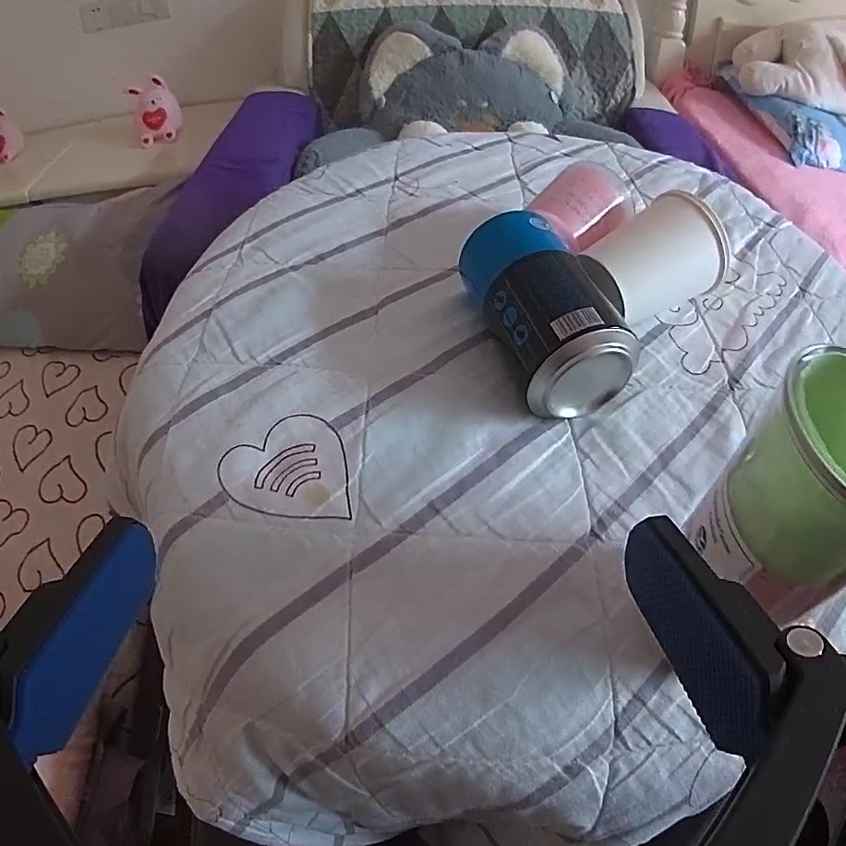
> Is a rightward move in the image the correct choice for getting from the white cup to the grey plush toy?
no
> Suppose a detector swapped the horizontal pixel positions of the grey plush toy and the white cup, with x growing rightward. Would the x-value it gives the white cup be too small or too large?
too small
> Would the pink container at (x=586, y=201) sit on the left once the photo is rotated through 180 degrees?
yes
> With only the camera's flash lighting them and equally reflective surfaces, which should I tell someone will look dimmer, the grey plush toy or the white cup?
the grey plush toy
